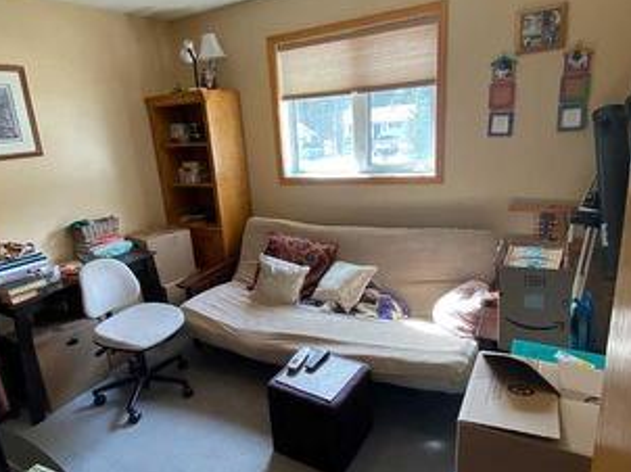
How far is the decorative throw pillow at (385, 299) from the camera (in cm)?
254.9
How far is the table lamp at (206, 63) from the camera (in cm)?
309.8
